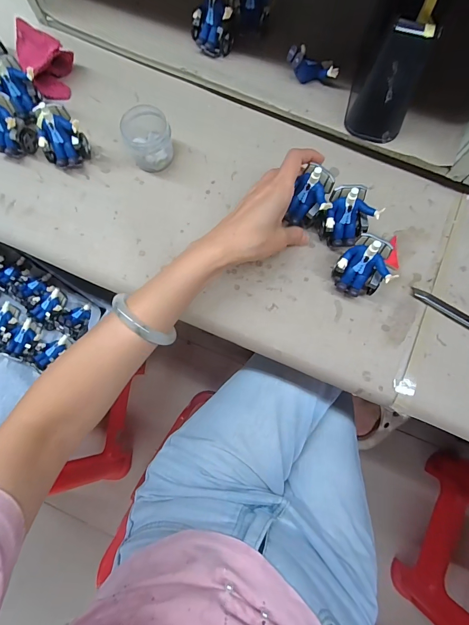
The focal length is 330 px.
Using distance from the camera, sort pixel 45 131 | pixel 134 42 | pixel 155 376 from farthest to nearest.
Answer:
1. pixel 155 376
2. pixel 134 42
3. pixel 45 131

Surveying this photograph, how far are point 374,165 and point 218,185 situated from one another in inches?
7.48

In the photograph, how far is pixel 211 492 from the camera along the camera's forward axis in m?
0.397

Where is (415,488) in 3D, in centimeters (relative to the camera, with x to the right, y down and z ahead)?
(51.5, 50.0, 93.7)

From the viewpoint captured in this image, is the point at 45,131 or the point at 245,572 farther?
the point at 45,131

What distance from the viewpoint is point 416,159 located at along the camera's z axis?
0.369 meters

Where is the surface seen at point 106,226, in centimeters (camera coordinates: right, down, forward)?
(-14.7, -9.9, 37.9)

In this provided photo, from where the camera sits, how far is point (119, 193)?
392 millimetres

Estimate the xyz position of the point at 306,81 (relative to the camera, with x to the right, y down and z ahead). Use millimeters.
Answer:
(87, -281, 399)

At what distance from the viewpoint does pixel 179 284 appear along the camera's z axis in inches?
11.41

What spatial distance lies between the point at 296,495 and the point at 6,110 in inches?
23.11

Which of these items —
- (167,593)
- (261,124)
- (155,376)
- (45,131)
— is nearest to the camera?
(167,593)

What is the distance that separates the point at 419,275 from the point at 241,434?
28.6 cm

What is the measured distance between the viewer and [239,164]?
0.399 metres

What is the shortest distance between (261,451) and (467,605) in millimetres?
910

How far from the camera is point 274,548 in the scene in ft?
1.169

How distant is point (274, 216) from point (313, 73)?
0.220 m

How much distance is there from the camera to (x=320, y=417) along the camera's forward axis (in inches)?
18.38

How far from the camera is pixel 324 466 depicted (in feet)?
1.488

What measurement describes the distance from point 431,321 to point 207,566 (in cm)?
33.0

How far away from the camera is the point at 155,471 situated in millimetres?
458

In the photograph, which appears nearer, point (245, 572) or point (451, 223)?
point (245, 572)

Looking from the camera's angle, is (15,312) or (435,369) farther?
(15,312)
